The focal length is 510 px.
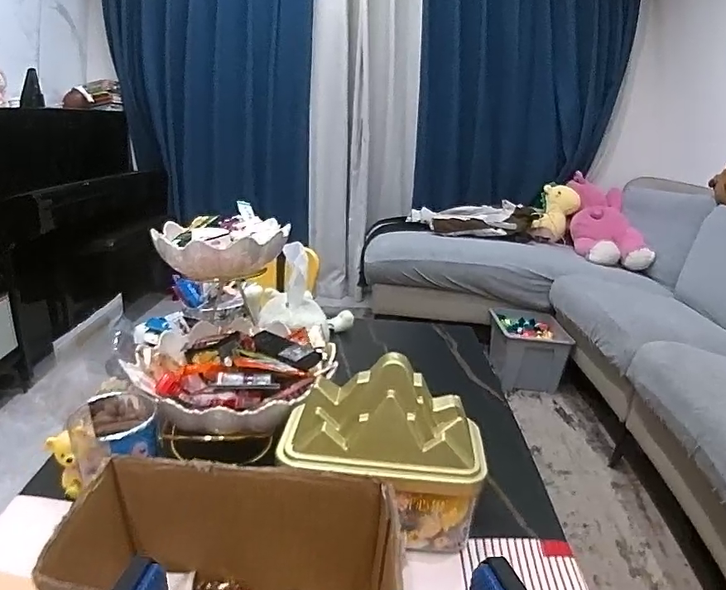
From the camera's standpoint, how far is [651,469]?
1303mm

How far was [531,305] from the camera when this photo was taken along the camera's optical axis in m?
1.965

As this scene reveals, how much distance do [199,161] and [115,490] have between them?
8.224ft

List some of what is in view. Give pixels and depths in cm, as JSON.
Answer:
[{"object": "gold tin", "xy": [382, 425], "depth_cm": 46.3}, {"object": "tiered bowl", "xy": [229, 384], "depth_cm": 58.4}]

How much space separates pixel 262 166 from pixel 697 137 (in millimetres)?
2246

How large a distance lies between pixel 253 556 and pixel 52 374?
5.811 ft

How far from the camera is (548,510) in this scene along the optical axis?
55.6cm

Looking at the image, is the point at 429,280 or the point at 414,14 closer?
the point at 429,280

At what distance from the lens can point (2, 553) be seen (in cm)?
40.4

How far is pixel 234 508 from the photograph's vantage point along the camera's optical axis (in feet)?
1.222

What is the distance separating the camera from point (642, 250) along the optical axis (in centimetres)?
205.6

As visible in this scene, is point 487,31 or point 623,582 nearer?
point 623,582

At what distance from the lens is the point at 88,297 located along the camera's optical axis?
200.3 cm

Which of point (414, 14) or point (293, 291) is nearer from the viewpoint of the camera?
point (293, 291)

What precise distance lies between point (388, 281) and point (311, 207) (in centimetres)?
86.4

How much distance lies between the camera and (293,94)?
99.77 inches

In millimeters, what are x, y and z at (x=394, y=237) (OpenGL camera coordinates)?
(133, 246, -2156)

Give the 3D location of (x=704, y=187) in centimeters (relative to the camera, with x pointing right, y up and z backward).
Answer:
(157.4, 60.4, -197.8)
